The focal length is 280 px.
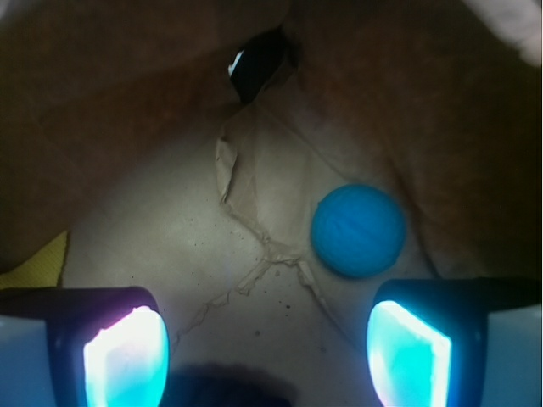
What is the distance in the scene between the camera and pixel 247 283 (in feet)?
0.459

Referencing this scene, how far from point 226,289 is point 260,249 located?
0.026 meters

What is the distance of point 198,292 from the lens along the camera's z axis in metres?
0.138

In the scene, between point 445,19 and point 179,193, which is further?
point 179,193

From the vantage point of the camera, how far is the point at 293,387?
12.9 centimetres

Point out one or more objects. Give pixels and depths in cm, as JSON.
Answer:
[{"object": "blue ball", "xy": [358, 230], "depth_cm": 11.8}]

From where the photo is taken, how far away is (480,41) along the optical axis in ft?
0.239

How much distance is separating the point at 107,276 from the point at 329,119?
136 mm

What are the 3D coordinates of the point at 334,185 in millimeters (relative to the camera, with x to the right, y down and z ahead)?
(40, -12, 146)

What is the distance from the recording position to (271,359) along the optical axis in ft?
0.433

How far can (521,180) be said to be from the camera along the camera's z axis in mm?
86

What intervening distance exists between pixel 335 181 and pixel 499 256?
0.259ft

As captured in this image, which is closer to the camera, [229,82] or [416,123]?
[416,123]

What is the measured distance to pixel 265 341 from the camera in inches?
5.29

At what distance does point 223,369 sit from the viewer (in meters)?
0.130

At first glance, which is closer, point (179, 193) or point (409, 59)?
point (409, 59)

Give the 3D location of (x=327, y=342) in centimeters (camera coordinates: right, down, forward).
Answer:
(3.4, 6.6, 13.4)
